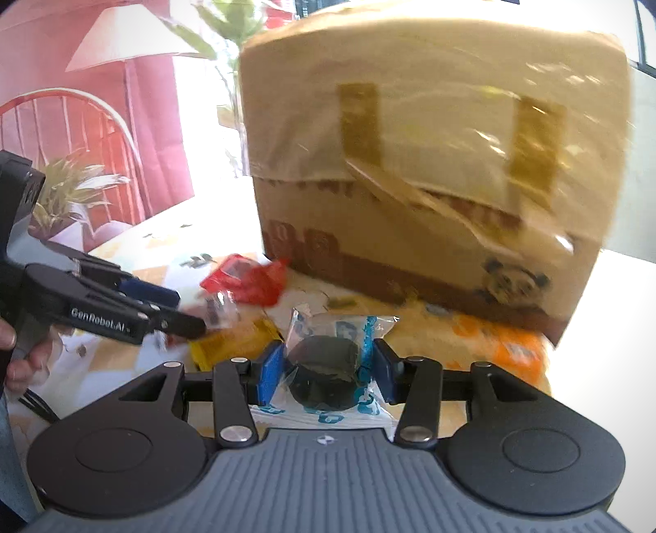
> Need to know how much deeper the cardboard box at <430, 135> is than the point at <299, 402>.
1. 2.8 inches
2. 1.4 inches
2. 1.4 inches
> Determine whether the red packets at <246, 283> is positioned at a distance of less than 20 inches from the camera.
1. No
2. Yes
2. Yes
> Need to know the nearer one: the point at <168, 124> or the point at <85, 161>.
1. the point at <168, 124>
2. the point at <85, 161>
2. the point at <85, 161>
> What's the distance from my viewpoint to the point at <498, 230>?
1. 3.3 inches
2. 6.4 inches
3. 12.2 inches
2. 6.4 inches
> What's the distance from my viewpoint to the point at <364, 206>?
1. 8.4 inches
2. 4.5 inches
1. 8.4 inches
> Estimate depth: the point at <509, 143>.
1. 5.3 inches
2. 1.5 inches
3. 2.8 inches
1. 5.3 inches
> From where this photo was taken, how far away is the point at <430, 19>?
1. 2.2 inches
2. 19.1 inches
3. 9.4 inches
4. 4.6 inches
4. 4.6 inches
